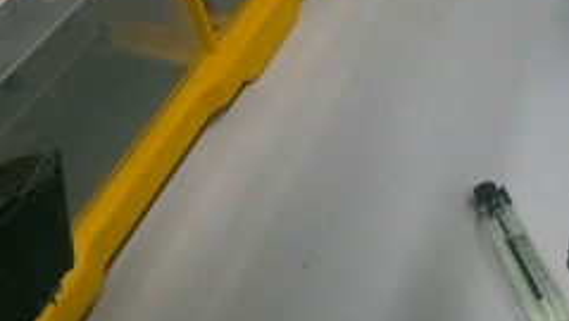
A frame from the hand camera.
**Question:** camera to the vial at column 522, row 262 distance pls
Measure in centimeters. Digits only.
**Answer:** 16.4

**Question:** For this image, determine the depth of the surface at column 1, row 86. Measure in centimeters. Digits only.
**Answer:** 13.6

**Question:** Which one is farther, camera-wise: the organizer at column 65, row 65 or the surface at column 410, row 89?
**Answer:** surface at column 410, row 89

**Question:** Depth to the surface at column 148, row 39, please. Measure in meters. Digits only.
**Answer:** 0.189

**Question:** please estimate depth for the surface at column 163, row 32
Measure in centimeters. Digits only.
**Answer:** 19.6

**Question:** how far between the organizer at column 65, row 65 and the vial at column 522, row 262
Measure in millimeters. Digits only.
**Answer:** 155

